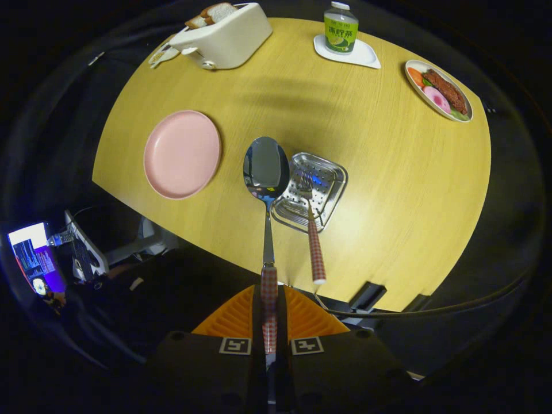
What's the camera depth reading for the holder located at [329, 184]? 11.3 in or so.
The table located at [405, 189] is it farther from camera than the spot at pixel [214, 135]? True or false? False
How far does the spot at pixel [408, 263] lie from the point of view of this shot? I'd say 11.8 in.
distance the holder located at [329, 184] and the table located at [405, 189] The distance is about 5.8 in.
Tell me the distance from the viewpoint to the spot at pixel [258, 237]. Approximately 14.1 in.
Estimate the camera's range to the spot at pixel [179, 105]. Somewhere near 13.4 in.
